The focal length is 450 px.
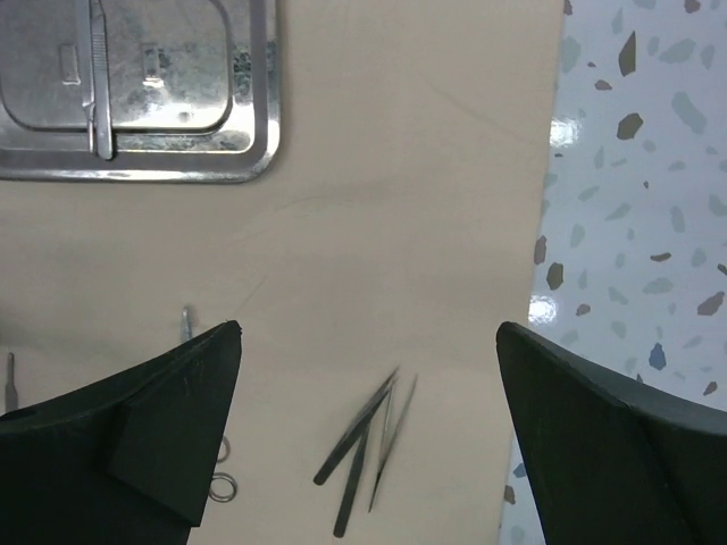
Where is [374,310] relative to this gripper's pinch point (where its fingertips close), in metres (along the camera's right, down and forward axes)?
(0.003, 0.005, 0.188)

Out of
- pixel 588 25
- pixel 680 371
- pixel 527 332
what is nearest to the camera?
pixel 527 332

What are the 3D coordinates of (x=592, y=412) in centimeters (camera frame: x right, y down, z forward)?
(4.3, 2.6, 8.6)

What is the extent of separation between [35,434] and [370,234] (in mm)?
274

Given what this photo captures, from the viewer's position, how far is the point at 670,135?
29.9 centimetres

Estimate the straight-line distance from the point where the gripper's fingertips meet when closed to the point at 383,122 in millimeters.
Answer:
201

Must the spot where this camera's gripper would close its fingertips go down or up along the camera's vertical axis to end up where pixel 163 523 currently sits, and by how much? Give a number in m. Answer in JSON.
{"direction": "down", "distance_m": 0.034}

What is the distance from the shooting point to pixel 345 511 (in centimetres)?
37.7

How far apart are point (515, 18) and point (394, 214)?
0.487 ft

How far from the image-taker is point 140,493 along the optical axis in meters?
0.085

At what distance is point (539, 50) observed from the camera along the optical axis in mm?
291

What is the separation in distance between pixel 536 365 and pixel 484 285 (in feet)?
0.717

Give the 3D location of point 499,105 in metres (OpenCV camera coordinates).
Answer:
(0.085, -0.118, 0.300)

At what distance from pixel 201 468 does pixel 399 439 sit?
0.875 feet

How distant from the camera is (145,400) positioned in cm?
8.7

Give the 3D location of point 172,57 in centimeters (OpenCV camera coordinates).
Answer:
(-13.8, -15.3, 30.5)

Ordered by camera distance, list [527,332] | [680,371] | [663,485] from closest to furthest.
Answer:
[663,485] < [527,332] < [680,371]

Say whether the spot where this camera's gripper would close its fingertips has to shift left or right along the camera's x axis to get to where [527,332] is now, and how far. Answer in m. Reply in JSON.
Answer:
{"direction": "right", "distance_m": 0.047}

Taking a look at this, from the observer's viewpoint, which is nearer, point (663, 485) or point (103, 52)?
point (663, 485)

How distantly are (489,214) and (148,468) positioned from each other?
0.901 ft

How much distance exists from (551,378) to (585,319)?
0.255m

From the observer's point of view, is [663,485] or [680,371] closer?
[663,485]

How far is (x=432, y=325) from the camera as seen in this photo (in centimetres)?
33.7

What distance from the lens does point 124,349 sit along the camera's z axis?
1.178 ft

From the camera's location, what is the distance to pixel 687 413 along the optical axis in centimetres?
7.3

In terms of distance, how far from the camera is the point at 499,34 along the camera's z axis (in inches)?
11.41
